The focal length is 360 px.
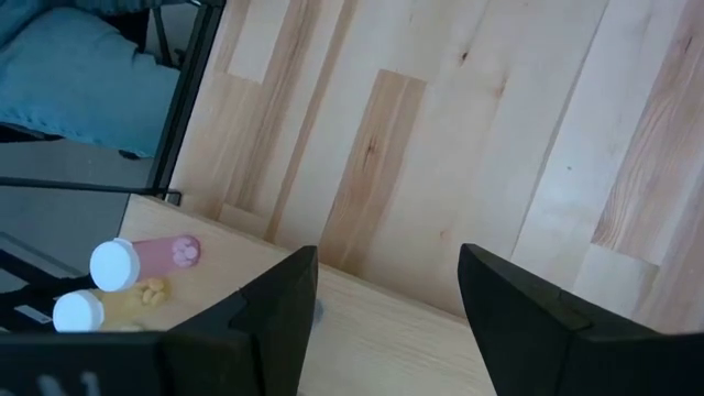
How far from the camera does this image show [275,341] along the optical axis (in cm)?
6.9

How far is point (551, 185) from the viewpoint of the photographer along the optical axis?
9.55 inches

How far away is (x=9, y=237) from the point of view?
137.8 centimetres

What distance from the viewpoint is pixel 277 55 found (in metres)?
0.284

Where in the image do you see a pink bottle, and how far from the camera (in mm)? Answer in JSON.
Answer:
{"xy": [144, 256], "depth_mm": 203}

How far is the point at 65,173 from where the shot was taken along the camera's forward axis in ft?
4.139

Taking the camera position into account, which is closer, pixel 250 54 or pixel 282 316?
pixel 282 316

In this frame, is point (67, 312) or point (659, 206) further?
point (659, 206)

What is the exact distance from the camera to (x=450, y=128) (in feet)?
0.842

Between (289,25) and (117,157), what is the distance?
3.955ft

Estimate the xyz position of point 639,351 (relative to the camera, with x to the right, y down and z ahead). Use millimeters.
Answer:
(37, 20, 46)

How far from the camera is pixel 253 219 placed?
0.942ft

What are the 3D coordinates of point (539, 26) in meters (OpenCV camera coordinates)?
(0.125, -0.119, 0.245)

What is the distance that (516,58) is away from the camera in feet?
0.813

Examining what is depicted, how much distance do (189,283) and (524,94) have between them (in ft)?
0.872

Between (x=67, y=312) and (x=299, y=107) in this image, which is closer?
(x=67, y=312)

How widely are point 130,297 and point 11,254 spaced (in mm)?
1661

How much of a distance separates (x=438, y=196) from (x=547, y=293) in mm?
186
